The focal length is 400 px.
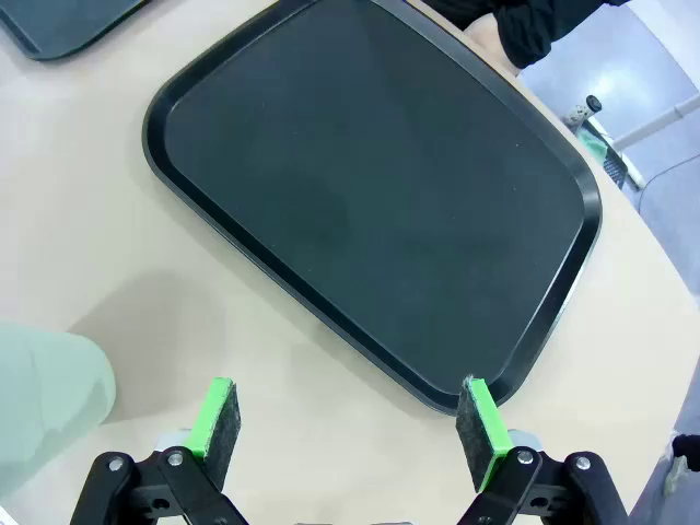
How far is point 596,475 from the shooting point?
0.245 ft

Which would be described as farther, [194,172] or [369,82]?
[369,82]

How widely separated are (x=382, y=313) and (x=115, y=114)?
0.255 m

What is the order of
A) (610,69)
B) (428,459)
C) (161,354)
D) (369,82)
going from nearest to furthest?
(161,354) < (428,459) < (369,82) < (610,69)

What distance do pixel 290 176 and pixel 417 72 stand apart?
0.480 feet

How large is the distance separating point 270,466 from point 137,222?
192 mm

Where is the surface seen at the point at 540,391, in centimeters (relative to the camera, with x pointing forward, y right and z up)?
(29.2, 15.7, -9.9)

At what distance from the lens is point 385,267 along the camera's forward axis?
0.274 m

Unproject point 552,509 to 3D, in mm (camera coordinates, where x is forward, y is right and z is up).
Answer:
(82, 54, -63)

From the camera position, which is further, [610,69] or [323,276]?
[610,69]

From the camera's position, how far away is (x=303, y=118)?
277mm

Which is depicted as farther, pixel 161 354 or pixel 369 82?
pixel 369 82

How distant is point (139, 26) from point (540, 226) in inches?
15.45

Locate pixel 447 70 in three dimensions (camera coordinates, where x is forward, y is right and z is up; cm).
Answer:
(31.1, 8.5, 17.8)

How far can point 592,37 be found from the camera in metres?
1.545

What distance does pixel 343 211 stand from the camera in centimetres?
27.3

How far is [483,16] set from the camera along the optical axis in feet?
1.276

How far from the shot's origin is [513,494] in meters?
0.073

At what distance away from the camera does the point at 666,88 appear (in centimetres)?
167.7

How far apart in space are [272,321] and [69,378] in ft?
0.447

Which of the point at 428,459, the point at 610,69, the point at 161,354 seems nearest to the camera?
the point at 161,354

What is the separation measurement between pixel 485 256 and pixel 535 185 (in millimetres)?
87

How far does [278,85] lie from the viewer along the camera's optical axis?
10.89 inches
